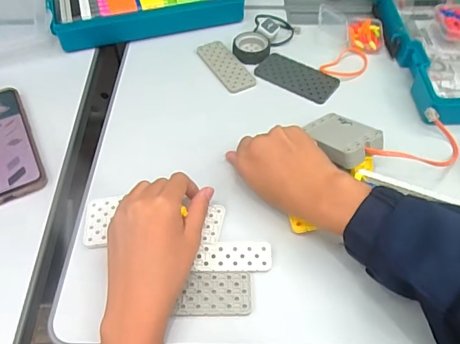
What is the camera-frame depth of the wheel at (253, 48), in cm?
54.8
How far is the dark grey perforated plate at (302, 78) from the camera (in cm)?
52.7
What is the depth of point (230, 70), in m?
0.535
